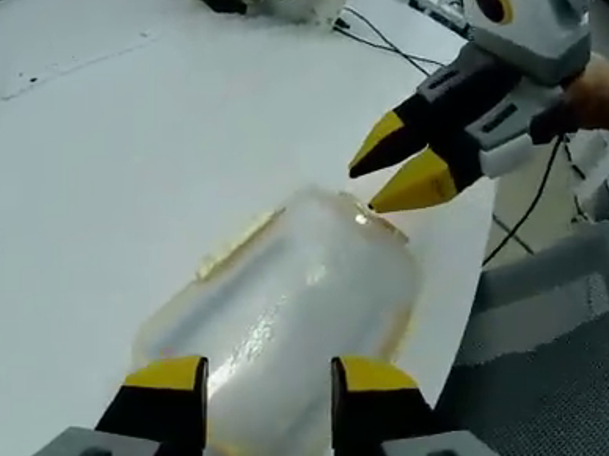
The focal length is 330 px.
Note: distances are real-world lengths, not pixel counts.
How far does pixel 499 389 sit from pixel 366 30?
2.883 ft

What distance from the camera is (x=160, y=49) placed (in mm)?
425

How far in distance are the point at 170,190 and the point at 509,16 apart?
289 millimetres

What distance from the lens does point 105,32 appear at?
42.2 centimetres

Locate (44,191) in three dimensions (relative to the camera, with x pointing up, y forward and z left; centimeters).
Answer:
(2.8, 23.0, 23.1)

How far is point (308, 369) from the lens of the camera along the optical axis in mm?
219

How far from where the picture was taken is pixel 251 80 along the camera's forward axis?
1.423ft

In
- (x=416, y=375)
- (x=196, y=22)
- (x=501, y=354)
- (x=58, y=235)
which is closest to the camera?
(x=58, y=235)

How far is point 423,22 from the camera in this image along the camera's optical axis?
1216 mm

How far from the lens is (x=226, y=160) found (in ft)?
1.058

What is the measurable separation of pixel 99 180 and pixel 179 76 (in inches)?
8.42

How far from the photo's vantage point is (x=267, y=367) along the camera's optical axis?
8.29 inches

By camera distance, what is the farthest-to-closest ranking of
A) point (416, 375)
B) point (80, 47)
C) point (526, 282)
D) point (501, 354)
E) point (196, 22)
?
point (196, 22) > point (80, 47) > point (526, 282) > point (501, 354) > point (416, 375)

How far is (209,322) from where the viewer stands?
0.713 ft

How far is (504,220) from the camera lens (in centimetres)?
200.0

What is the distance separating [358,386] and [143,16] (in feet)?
2.260

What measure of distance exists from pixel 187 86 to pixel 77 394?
0.369 m

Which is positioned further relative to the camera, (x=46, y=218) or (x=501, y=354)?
(x=501, y=354)

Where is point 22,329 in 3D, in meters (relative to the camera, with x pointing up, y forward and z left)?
(-0.078, 0.163, 0.194)

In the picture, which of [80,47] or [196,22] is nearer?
[80,47]

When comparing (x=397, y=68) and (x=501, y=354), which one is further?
(x=397, y=68)

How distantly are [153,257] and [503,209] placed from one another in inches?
94.63

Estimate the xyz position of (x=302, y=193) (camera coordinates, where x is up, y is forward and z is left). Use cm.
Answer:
(3.4, 32.6, 0.2)
